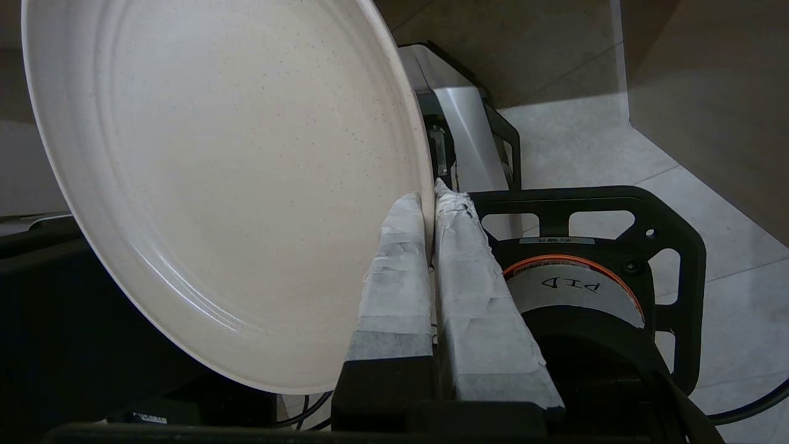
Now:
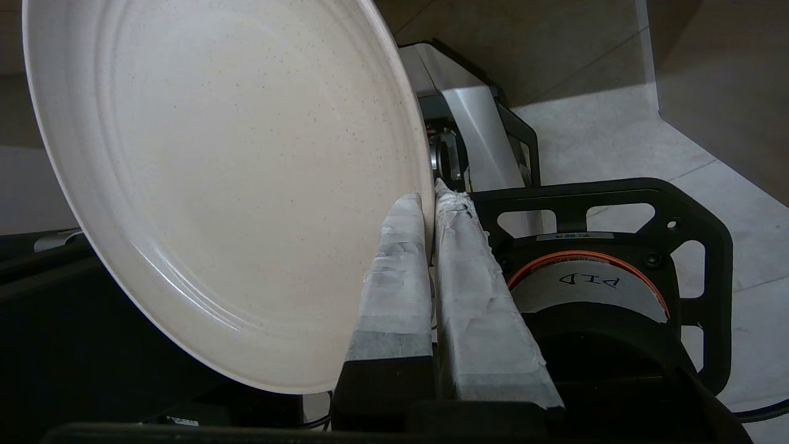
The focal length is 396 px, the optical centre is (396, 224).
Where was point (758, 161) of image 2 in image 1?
[708, 164]
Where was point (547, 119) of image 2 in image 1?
[529, 121]
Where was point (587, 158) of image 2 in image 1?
[564, 160]
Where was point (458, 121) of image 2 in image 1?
[449, 119]
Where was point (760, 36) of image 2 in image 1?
[710, 57]
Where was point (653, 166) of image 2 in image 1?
[623, 169]
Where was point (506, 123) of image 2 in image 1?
[493, 123]
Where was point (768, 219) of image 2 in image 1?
[721, 221]
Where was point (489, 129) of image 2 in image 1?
[476, 128]
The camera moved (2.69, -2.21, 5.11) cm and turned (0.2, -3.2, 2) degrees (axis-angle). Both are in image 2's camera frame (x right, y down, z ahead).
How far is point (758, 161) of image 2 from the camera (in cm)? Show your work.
In image 1: (708, 164)
Lens distortion: small
With the camera's turn undone = (708, 164) rotated by (-0.2, 3.2, -2) degrees = (743, 151)
Shift in x = 743 - 758 = -15 px
Pixels from centre = 743 - 396 = 347 px
Depth = (focal length * move right - pixels from centre * move ahead) / shift = (396 * 2.69 - 347 * 5.11) / (-15) = (1065.24 - 1773.17) / (-15) = -707.93 / (-15) = 47.2 cm
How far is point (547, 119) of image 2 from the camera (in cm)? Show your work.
In image 1: (529, 121)
Lens distortion: small
With the camera's turn undone = (529, 121) rotated by (-0.2, 3.2, -2) degrees = (550, 115)
Shift in y = 115 - 119 = -4 px, too small to triangulate
Estimated depth ≈ 97.3 cm
